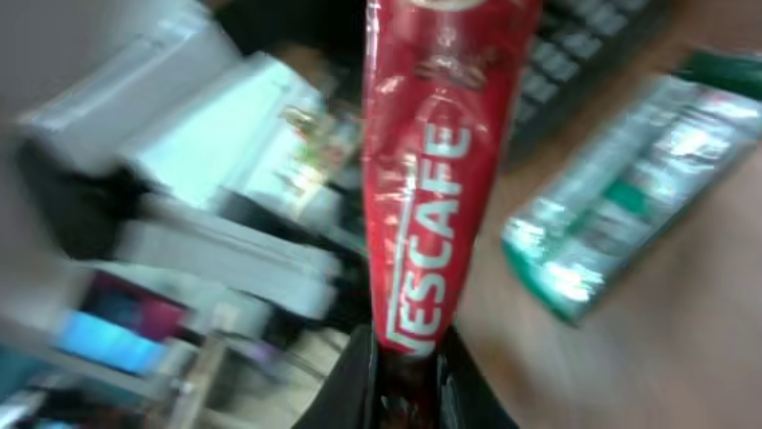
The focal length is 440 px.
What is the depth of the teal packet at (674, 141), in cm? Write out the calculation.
Physical size ≈ 29.4 cm
Edge pixels: (527, 286), (760, 57)
Size in pixels = √((760 − 527)² + (286 − 57)²) = 327 px
Depth = focal length × physical size / size in pixels = 440 × 29.4 / 327 = 39.6 cm
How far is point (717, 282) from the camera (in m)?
0.309
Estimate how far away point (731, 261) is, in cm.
30.7
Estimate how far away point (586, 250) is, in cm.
40.7
